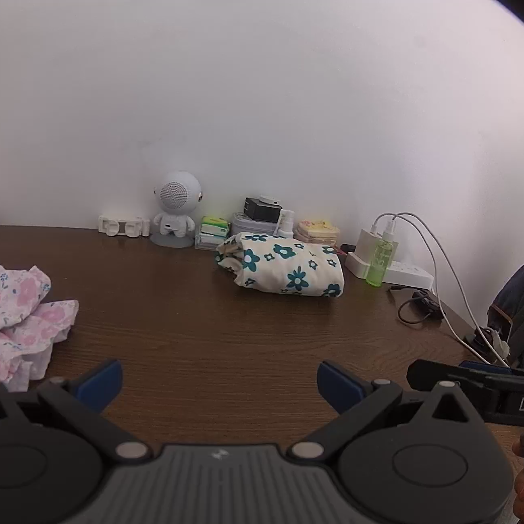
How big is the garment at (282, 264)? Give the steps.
True span ≈ 18.8 cm
Edge pixels: (216, 257), (342, 272)
Apparent span = √((342 − 216)² + (272 − 257)²) = 127 px
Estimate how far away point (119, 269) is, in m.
0.410
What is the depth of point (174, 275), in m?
0.420
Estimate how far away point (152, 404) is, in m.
0.213
